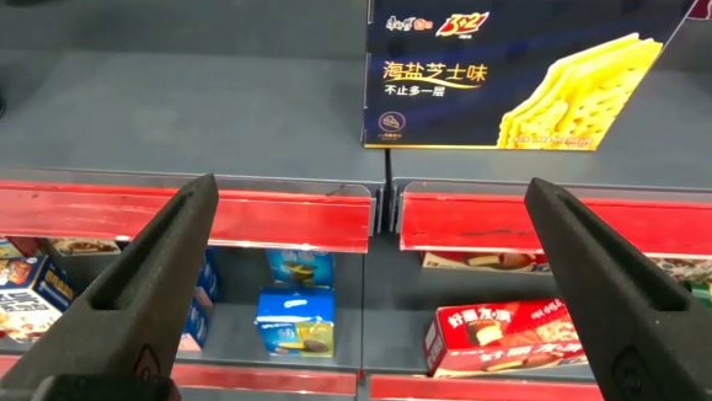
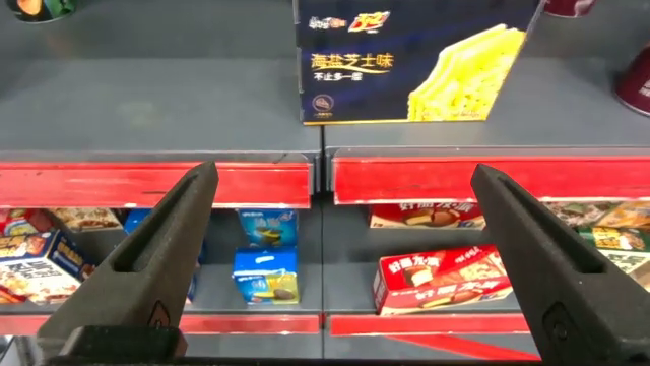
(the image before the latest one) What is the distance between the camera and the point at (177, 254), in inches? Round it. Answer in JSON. {"value_in": 4}
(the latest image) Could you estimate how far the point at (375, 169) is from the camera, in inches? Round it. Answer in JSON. {"value_in": 10}
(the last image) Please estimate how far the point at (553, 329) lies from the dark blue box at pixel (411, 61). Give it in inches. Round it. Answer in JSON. {"value_in": 8}
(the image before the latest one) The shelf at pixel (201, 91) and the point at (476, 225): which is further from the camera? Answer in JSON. {"value": "shelf at pixel (201, 91)"}
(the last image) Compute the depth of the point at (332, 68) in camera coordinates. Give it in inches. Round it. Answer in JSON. {"value_in": 10}
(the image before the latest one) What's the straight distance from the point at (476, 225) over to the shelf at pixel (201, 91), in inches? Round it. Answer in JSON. {"value_in": 9}
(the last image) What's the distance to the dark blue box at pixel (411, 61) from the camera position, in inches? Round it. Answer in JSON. {"value_in": 9}
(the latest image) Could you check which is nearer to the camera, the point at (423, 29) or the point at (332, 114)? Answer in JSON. {"value": "point at (423, 29)"}
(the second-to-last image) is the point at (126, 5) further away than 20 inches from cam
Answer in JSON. {"value": false}
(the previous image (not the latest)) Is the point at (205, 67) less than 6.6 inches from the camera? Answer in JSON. {"value": false}
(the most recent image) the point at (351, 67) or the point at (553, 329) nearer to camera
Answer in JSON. {"value": "point at (553, 329)"}
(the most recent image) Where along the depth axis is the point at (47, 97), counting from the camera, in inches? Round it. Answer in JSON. {"value_in": 13}
